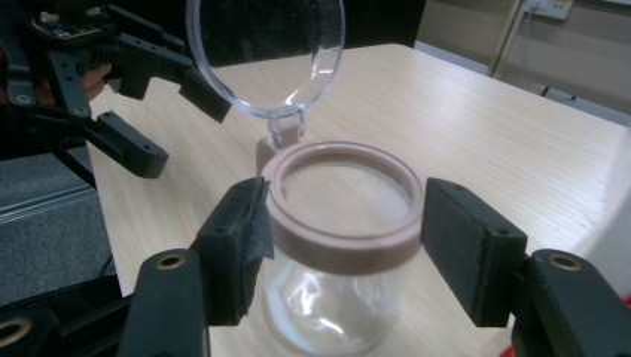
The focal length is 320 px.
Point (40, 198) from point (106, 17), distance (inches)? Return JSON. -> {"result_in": 53.3}
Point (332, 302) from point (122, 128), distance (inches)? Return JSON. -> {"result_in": 6.0}
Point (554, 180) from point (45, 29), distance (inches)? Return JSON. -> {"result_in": 16.6}
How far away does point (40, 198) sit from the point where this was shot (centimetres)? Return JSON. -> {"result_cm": 121.2}
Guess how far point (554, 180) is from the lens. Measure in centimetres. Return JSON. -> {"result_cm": 32.0}
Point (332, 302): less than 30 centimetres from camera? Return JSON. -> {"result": true}
